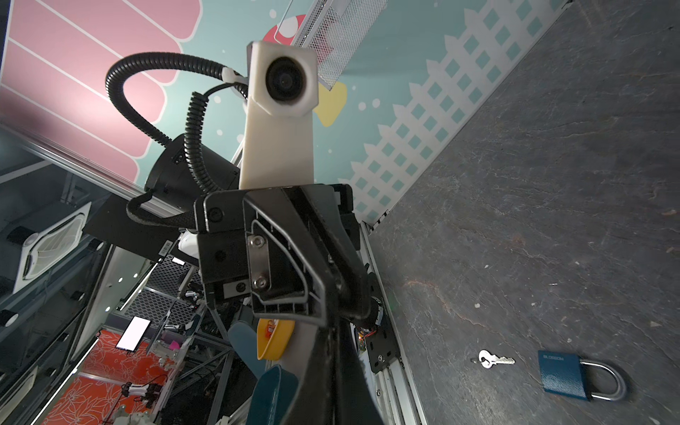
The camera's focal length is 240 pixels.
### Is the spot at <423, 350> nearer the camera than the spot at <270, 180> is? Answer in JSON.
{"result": false}

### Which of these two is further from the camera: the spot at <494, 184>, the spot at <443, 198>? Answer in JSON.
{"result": "spot at <443, 198>"}

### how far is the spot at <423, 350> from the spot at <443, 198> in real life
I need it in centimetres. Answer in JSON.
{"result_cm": 29.0}

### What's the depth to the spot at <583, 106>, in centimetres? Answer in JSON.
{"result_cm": 37.3}

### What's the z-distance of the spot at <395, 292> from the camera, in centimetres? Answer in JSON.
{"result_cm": 51.3}

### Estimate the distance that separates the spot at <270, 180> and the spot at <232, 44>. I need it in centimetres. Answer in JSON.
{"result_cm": 54.9}

